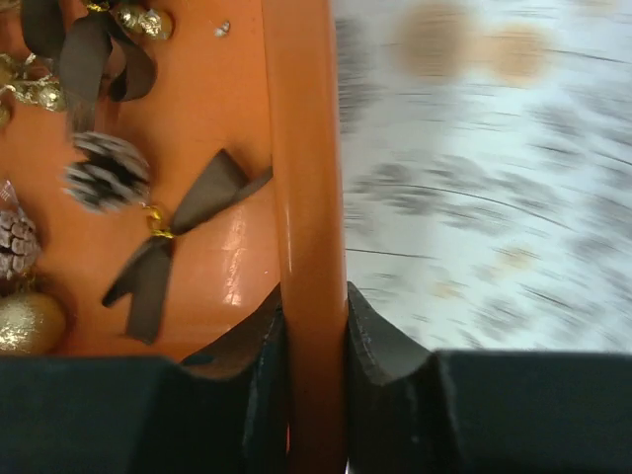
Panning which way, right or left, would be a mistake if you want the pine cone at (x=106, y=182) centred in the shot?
Right
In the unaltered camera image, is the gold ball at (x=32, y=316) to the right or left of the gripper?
Left
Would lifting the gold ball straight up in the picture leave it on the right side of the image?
No
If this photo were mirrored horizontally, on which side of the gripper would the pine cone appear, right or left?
Right
